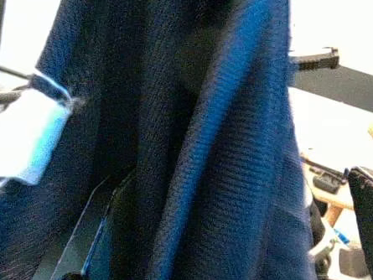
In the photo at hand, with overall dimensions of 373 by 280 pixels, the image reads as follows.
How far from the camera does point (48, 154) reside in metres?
0.081

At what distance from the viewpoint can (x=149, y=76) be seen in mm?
80

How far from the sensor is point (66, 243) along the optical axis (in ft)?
0.240

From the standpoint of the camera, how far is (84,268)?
6.6cm

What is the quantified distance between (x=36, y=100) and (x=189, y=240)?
0.046 m

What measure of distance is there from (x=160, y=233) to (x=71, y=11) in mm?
54

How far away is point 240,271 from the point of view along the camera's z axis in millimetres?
75

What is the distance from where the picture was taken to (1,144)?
0.077m

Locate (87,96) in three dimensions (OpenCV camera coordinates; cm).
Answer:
(-2.3, -1.0, 8.2)

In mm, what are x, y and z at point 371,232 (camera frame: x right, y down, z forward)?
(51, 25, 88)

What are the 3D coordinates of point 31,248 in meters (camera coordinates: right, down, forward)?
(-0.036, 0.025, 0.083)

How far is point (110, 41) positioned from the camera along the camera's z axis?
83mm

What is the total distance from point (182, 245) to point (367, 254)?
5.3 centimetres

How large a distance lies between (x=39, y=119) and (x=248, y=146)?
0.047 meters

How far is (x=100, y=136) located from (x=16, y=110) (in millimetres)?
21

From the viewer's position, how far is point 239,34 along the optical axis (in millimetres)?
65

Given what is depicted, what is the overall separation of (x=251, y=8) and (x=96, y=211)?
54 mm

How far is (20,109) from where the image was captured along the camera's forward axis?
0.254 feet
